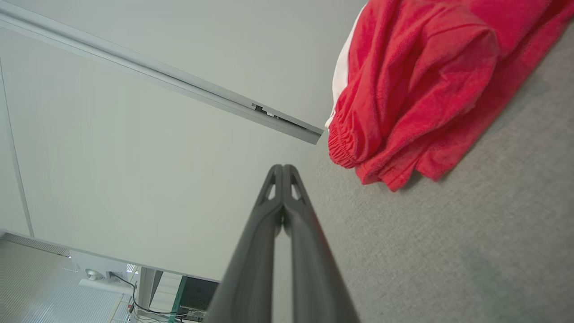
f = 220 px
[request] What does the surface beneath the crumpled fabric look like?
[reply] Plain, grey and finely textured
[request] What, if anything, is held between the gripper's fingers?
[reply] Nothing
[request] How far does the cloth at <417, 89> lie from the point of view of this shot in centimeters? Just the number.
[reply] 15.4
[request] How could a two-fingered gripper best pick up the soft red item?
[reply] Pinch a raised fold and lift
